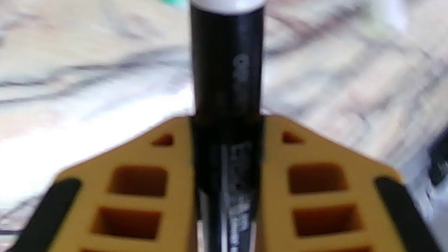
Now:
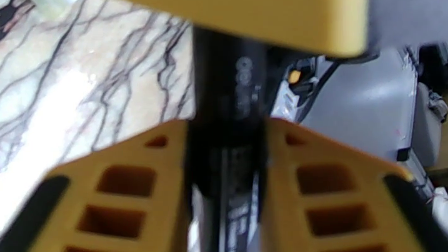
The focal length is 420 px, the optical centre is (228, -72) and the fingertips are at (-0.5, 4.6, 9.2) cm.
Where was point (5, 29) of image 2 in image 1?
[332, 25]
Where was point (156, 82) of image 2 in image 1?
[401, 117]
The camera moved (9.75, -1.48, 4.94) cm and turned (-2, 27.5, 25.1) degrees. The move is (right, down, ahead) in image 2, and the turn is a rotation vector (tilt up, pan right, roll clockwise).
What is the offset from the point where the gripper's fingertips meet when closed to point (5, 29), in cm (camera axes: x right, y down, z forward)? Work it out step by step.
Same point in image 1: (332, 25)
Lens distortion: too large to triangulate
Estimated depth ~ 22.4 cm
Right of the camera ~ -13.7 cm
Down from the camera ~ 6.2 cm
Offset = (right, down, depth) - fingertips = (-13.7, 6.2, 22.4) - (-0.5, 4.6, 9.2) = (-13.2, 1.6, 13.2) cm
Between the fingers? no
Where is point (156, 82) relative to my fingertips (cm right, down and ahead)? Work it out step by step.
Same point in image 1: (401, 117)
Lens distortion: too large to triangulate
Estimated depth ~ 30.4 cm
Right of the camera ~ -5.5 cm
Down from the camera ~ 11.9 cm
Offset = (right, down, depth) - fingertips = (-5.5, 11.9, 30.4) - (-0.5, 4.6, 9.2) = (-5.0, 7.3, 21.2) cm
Between the fingers? no
